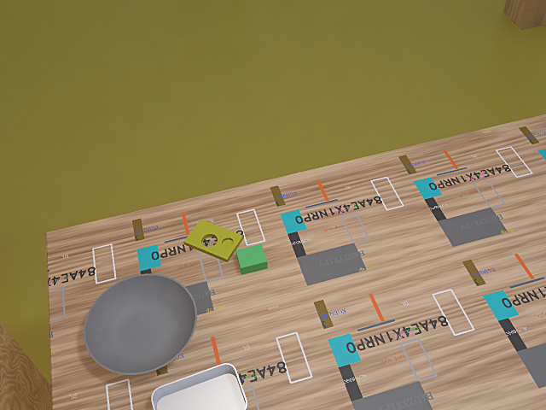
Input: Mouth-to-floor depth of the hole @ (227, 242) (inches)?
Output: 0.2
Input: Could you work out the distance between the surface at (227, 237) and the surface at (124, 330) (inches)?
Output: 9.0
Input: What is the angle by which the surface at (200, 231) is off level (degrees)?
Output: 1
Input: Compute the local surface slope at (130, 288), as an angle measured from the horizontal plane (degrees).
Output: 50
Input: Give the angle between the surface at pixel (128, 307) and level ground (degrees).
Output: 31
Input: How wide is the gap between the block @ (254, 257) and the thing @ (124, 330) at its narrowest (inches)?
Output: 3.7
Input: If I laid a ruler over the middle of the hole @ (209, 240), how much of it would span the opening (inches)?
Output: 1.1
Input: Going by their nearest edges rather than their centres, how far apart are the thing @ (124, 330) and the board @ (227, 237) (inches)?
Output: 3.5
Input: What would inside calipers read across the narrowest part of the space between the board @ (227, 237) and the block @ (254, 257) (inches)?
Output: 0.3
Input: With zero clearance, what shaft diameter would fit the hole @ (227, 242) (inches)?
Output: 0.8
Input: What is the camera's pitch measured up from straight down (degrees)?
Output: 41
